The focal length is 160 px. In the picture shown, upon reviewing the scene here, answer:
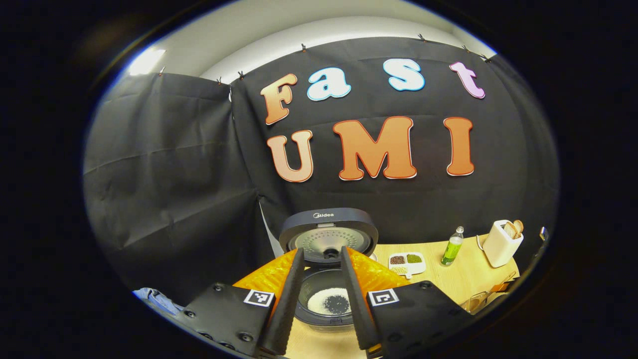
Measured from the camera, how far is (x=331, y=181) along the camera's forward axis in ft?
2.644

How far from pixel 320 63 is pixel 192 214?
114.6 centimetres

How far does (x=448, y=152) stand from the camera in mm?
507

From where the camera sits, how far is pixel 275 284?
0.079 metres

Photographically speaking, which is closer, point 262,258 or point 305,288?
point 305,288

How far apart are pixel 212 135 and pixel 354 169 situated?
88.7cm

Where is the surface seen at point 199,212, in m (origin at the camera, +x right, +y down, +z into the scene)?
(-0.638, 0.185, 0.665)

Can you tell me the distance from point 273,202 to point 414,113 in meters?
1.066

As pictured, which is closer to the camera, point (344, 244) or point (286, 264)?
point (286, 264)

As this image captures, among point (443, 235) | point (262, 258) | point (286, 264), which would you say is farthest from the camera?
point (262, 258)

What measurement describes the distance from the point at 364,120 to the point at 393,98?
185 mm

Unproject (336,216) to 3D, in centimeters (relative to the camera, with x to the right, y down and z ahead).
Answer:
(3.2, 7.3, 28.6)

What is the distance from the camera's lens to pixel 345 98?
0.655 m

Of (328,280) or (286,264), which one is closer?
(286,264)

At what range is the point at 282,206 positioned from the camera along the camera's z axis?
112.0 centimetres

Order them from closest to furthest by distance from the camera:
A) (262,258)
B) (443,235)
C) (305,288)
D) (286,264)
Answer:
(286,264), (305,288), (443,235), (262,258)

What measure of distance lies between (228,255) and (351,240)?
32.86 inches

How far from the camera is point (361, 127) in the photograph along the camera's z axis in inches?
25.70

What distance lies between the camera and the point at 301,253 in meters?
0.134

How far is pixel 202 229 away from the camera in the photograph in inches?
25.59

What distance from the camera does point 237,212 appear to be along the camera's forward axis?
3.005 ft

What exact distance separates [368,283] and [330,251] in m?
0.331

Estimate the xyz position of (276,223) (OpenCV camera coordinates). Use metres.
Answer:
(-0.323, 0.367, 1.161)
